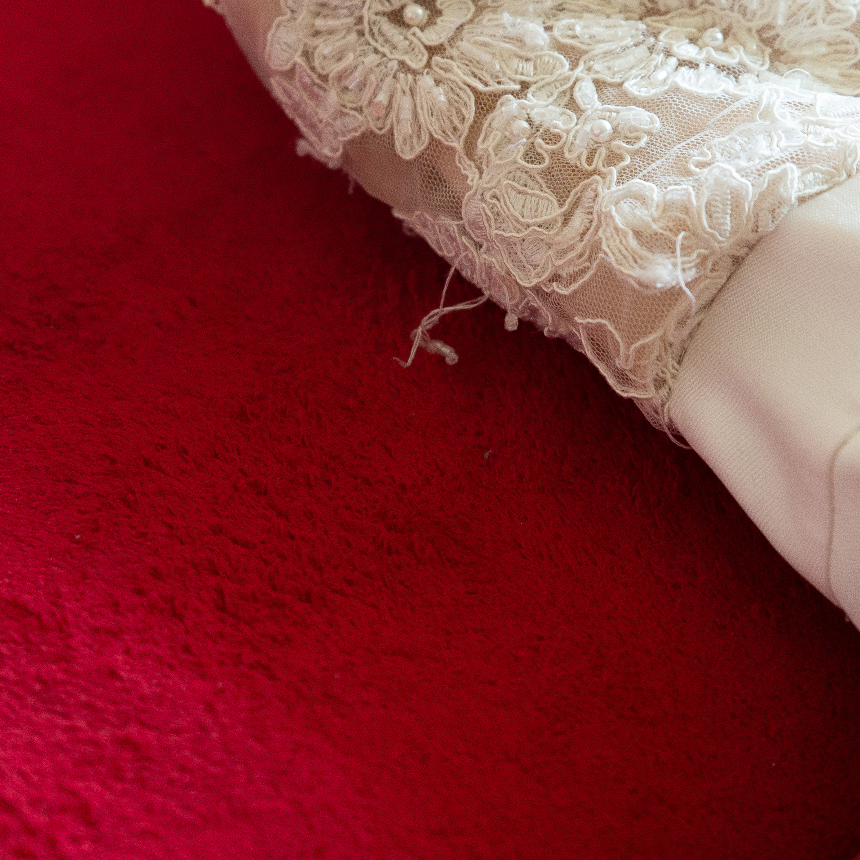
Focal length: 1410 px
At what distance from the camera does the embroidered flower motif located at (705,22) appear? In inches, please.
I'd estimate 10.2in.
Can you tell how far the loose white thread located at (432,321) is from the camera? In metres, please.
It's 0.292m away.
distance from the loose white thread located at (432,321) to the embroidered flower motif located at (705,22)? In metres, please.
approx 0.083m
